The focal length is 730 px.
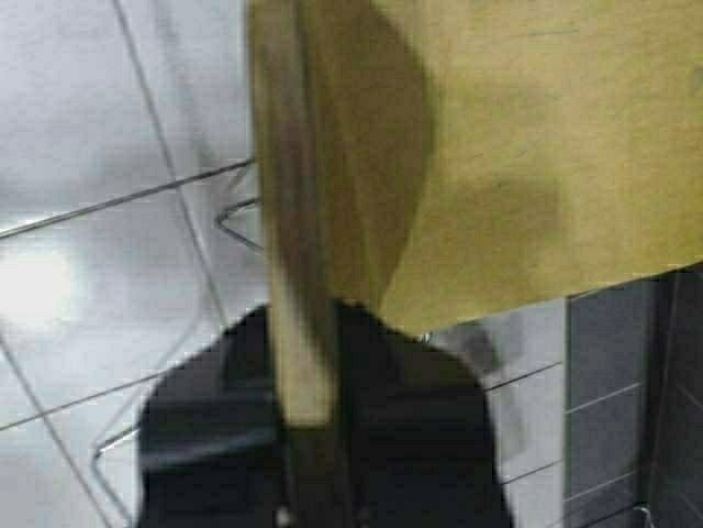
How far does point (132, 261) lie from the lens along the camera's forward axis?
937 millimetres

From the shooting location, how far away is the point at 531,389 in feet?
3.970

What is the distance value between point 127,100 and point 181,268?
0.768 ft

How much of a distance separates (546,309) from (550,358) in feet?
0.325

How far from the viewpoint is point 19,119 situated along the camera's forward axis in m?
0.801

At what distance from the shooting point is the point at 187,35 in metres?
0.776

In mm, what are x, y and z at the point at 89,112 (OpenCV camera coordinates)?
(-300, -194, 824)

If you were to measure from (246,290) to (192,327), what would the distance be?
0.387 ft

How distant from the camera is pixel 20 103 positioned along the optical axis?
0.795m

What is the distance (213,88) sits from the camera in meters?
0.806

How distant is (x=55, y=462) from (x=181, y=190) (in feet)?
1.468

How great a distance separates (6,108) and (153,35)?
184 millimetres

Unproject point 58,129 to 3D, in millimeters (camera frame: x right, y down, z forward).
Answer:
(-333, -175, 819)

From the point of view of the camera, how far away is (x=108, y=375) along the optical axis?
3.269 feet

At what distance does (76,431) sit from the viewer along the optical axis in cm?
101.7

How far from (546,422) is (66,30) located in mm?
955

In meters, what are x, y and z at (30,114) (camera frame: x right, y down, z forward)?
(-0.358, -0.187, 0.803)

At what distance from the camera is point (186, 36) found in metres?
0.776
